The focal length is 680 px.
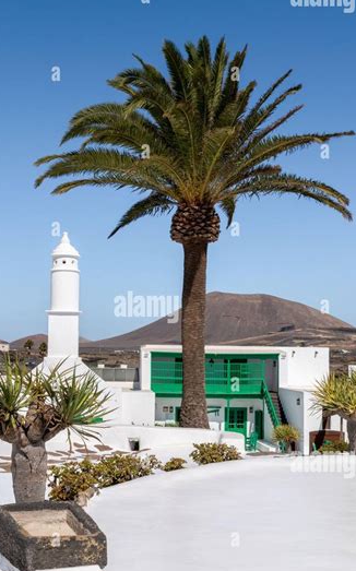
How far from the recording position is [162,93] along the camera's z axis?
1789cm

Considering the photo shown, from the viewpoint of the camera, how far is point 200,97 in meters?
17.9

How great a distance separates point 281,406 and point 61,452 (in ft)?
59.8

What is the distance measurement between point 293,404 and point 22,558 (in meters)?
25.6

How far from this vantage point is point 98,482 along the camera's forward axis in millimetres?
11483

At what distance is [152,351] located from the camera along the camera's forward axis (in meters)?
32.9

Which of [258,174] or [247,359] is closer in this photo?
[258,174]

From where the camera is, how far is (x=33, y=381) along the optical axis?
367 inches

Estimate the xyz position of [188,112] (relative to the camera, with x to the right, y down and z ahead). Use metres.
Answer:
(0.25, -4.27, 17.29)

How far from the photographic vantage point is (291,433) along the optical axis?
2839cm

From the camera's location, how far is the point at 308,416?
29349 mm

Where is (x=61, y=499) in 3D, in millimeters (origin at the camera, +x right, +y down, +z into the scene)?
(-1793, 3303, 10253)

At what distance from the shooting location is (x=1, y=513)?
707cm

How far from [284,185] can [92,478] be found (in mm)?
10516

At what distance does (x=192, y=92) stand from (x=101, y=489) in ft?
36.1

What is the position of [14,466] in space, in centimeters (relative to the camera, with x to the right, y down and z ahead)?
(-211, 234, 860)

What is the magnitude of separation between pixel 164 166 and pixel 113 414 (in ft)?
29.9

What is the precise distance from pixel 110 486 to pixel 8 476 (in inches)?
104

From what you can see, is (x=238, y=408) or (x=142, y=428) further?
(x=238, y=408)

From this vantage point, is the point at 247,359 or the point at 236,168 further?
the point at 247,359

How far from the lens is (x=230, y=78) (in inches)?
735
